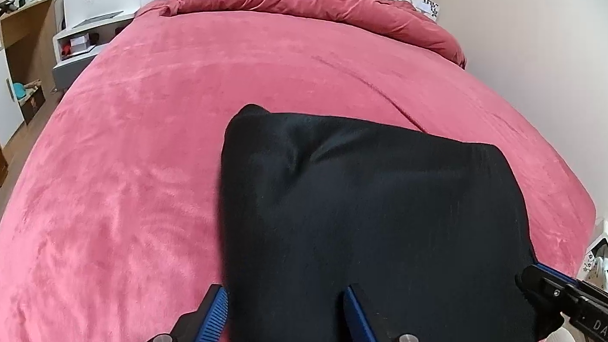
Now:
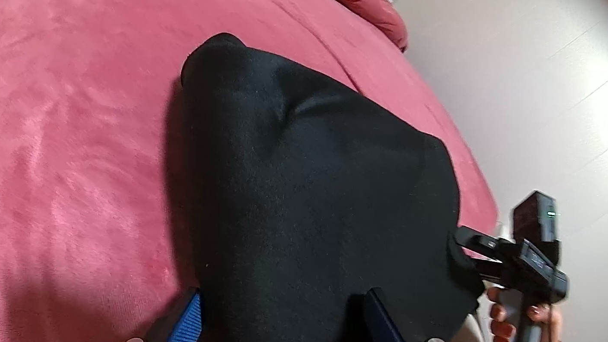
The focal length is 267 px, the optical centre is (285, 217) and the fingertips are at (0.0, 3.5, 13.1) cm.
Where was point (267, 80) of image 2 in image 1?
[280, 138]
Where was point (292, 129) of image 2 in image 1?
[306, 174]
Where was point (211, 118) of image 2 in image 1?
[234, 181]
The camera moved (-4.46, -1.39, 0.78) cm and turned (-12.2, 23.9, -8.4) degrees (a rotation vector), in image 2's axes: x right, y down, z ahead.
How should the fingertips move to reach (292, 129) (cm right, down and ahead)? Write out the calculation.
Match in image 1: (306, 174)
Lens distortion: small
With the camera's turn undone = (306, 174) rotated by (12.2, -23.9, 8.4) degrees = (200, 103)
Disparity in x = 200 - 292 = -92 px
Pixels from centre = 200 - 285 = -85 px
Depth = (focal length * move right - pixels from centre * move ahead) / disparity = (267 * (-4.46) - (-85) * 0.78) / (-92) = (-1190.82 - (-66.3)) / (-92) = -1124.52 / (-92) = 12.2 cm
Right of the camera: about 0.3 cm
Down from the camera: about -4.2 cm
From the fingertips = (right, down, depth) - fingertips = (0.3, -4.2, 12.2) - (0.0, 3.5, 13.1) = (0.3, -7.7, -0.9) cm
If I closed now, would that point be between the fingertips? no
